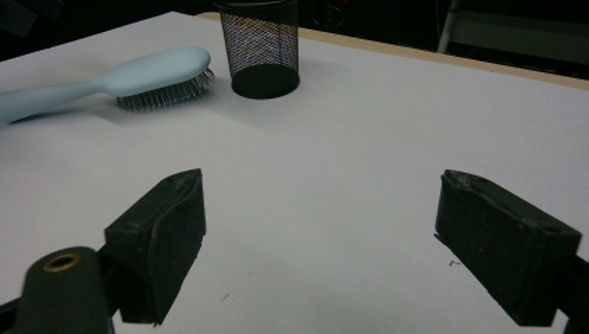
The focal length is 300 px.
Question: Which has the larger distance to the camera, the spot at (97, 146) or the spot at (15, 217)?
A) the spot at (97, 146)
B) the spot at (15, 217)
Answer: A)

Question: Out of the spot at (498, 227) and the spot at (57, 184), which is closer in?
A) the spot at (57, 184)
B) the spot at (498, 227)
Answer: B)

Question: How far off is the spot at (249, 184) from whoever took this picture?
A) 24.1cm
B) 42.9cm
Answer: A)

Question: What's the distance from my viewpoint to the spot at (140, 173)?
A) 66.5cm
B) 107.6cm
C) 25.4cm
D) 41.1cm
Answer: C)

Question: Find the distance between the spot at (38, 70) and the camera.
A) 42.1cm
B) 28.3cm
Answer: A)

